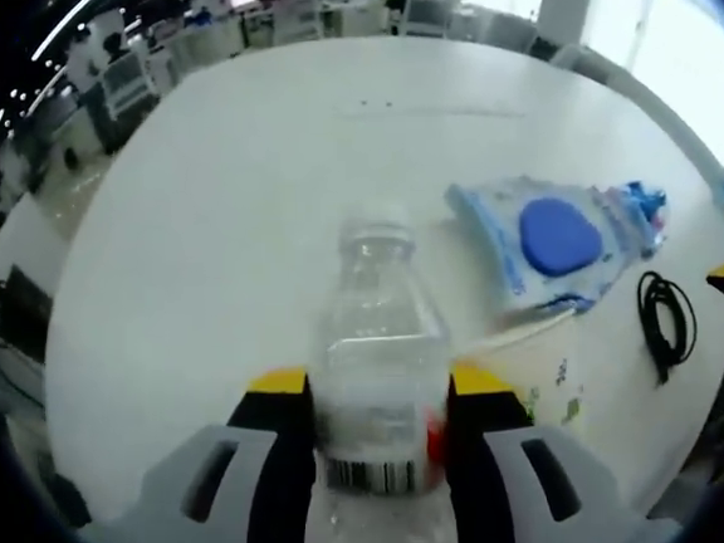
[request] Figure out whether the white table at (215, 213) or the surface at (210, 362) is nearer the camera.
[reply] the surface at (210, 362)
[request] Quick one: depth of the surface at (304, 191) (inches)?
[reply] about 9.0 inches
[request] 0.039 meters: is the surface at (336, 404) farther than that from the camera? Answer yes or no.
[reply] yes
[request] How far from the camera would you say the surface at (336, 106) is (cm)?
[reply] about 31.6 centimeters
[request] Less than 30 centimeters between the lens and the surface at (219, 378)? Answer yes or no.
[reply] yes
